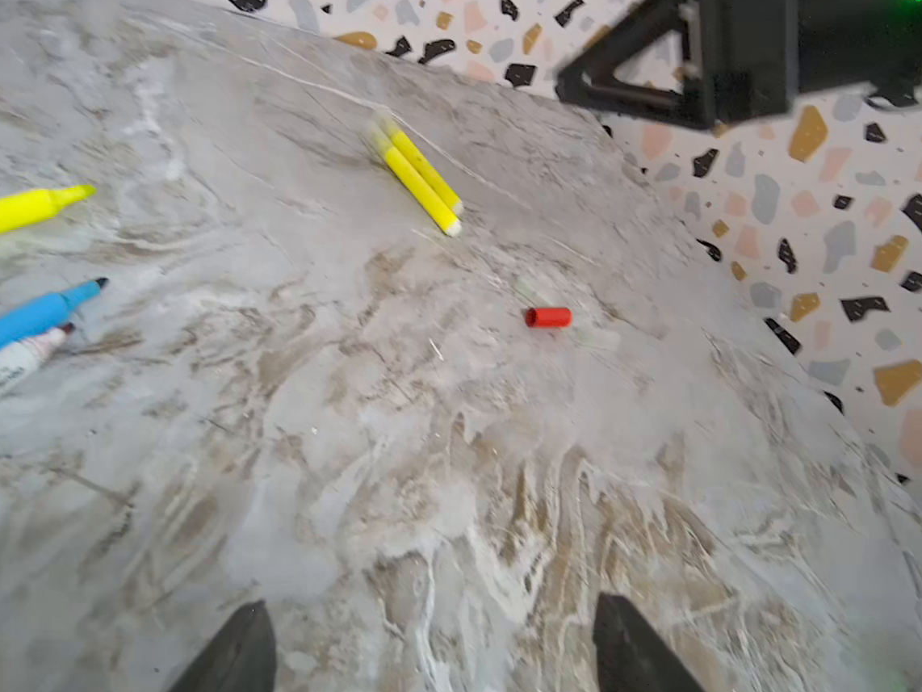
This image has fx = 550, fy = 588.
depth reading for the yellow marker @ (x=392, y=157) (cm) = 48.6
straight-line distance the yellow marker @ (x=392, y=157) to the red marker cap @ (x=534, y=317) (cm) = 18.6
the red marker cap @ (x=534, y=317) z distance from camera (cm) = 43.7
